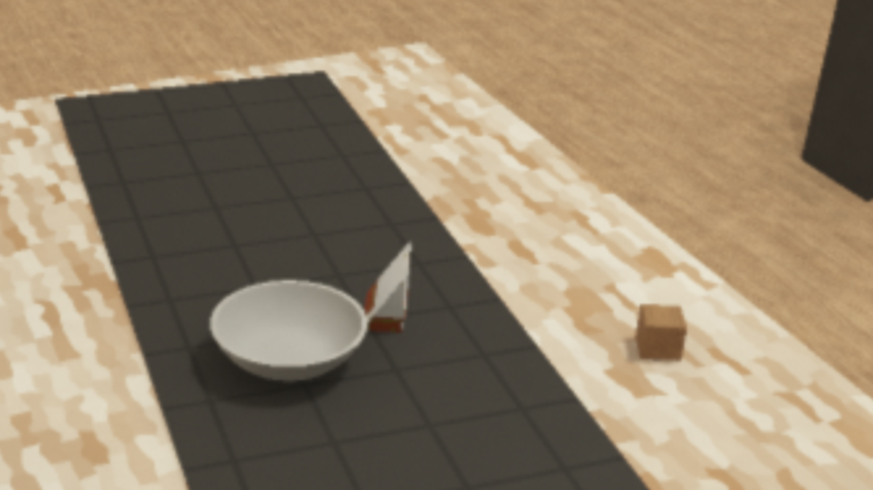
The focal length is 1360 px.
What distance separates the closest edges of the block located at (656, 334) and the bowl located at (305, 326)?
about 7 inches
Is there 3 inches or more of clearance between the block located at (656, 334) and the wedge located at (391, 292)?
yes
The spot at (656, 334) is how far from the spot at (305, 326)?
about 9 inches
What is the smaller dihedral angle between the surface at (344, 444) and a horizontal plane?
about 0°
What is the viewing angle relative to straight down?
about 60°
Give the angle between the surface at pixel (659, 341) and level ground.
about 89°
